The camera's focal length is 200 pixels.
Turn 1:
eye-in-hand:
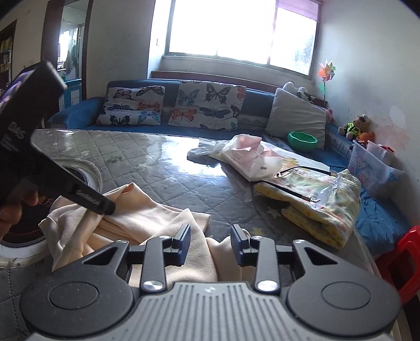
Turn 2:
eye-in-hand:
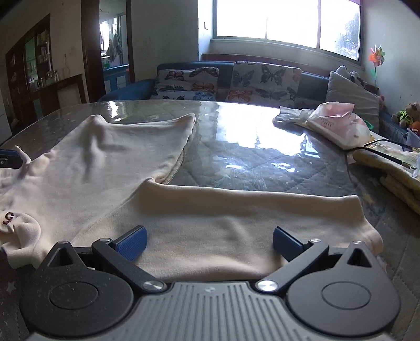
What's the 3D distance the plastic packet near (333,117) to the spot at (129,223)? 0.370 meters.
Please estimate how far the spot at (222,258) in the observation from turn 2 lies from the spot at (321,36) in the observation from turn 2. 2.878 meters.
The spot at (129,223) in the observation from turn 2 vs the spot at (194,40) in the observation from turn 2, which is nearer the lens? The spot at (129,223) in the observation from turn 2.
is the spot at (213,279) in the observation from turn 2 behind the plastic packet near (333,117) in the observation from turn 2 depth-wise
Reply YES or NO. NO.
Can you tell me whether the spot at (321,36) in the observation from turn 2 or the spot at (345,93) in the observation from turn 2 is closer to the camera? The spot at (345,93) in the observation from turn 2.
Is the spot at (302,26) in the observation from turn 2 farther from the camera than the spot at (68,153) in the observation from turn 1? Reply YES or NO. YES.
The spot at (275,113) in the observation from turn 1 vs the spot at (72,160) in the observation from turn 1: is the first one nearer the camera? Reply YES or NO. NO.
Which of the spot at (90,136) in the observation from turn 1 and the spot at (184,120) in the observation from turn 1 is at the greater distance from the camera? The spot at (184,120) in the observation from turn 1.
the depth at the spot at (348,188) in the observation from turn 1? 0.314 meters.
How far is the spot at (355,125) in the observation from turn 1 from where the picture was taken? 1.351 meters.
